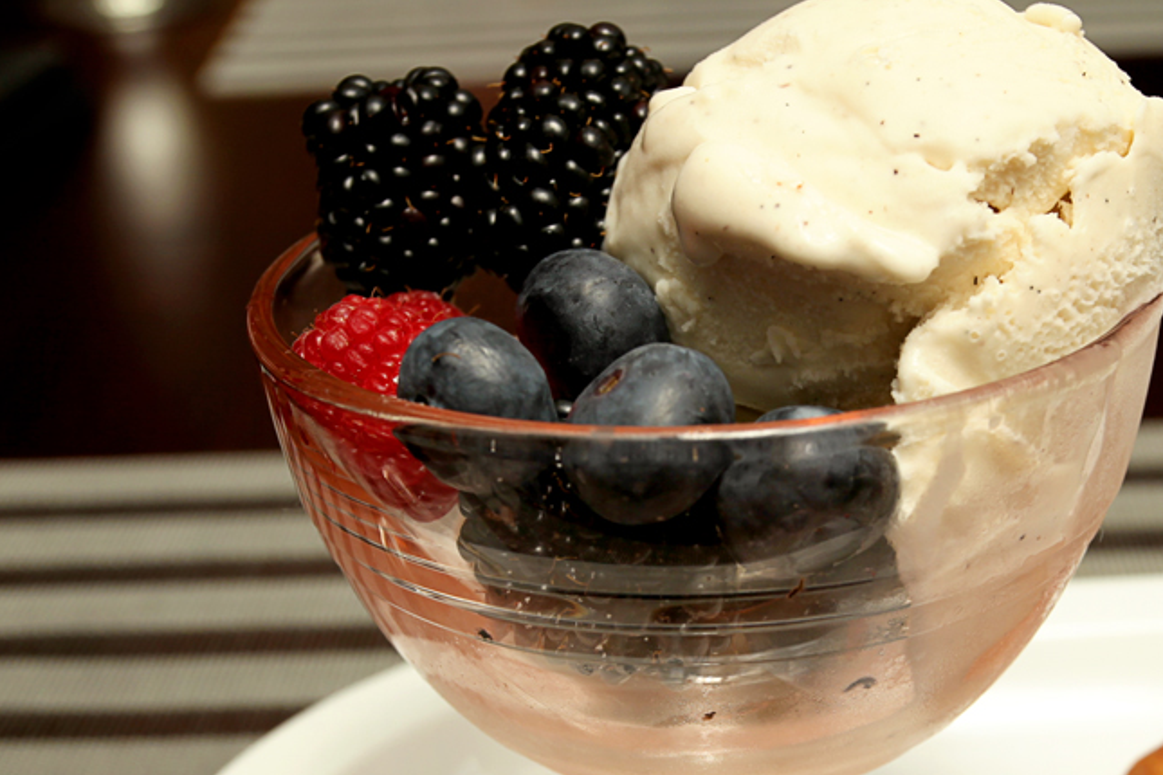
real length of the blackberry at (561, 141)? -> Around 3.0 centimeters.
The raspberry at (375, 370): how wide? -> Around 2.3 centimeters.
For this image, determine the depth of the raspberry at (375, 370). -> Around 26.3 centimeters.
